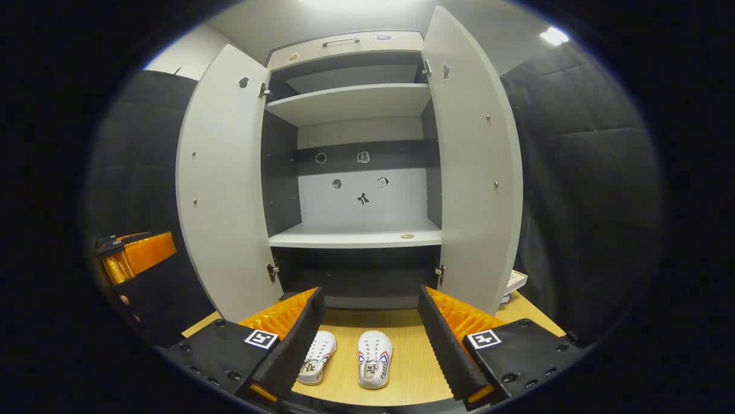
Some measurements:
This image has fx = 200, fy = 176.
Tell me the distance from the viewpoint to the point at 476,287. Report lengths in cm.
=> 23.2 centimeters from the camera.
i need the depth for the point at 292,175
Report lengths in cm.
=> 66.2 centimeters.
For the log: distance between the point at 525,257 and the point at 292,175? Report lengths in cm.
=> ~122.5 centimeters
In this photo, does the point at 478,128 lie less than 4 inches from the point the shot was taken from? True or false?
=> false
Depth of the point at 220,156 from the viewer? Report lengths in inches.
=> 11.2 inches, roughly.
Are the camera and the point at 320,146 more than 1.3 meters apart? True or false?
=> false
